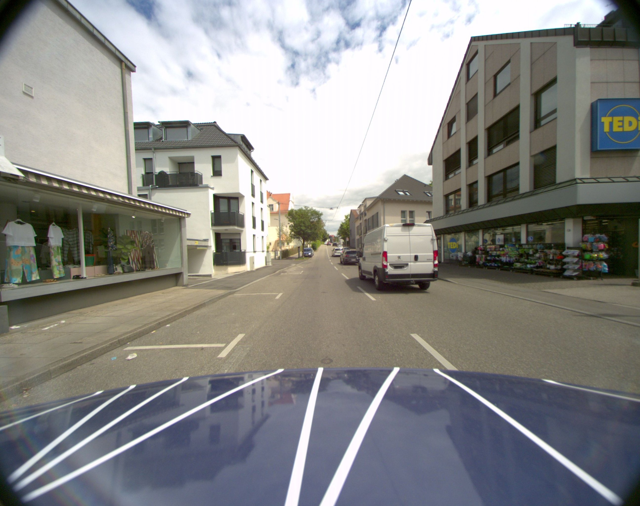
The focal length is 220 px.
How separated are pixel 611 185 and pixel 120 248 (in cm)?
1796

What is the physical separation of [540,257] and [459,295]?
5.80 meters

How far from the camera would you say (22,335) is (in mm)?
4496

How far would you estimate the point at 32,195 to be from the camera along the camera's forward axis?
489cm

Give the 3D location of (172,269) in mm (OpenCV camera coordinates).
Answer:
(-6422, 617, 9713)

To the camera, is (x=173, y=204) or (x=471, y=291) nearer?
(x=471, y=291)

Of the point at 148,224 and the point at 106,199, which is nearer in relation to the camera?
the point at 106,199

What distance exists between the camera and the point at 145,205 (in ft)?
24.6

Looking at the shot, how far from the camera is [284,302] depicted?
7808 mm

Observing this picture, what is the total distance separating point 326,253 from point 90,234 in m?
46.5

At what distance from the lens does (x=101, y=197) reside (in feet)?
20.8

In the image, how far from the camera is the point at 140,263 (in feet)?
28.2

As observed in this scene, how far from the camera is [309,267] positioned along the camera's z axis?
22.8 meters

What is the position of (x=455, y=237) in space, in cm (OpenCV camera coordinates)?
(1095, -146, 1831)

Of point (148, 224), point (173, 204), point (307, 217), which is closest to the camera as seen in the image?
point (148, 224)

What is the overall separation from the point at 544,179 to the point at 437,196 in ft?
33.3

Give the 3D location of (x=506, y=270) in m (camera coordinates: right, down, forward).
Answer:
(10.22, 0.80, 12.37)

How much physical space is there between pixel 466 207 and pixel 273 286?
15.1 metres

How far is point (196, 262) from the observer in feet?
54.9

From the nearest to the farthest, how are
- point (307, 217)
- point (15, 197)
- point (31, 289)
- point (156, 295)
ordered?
point (15, 197)
point (31, 289)
point (156, 295)
point (307, 217)

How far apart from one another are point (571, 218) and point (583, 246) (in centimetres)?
155

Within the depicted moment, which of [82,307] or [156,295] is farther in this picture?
[156,295]

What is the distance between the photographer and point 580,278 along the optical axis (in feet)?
29.8
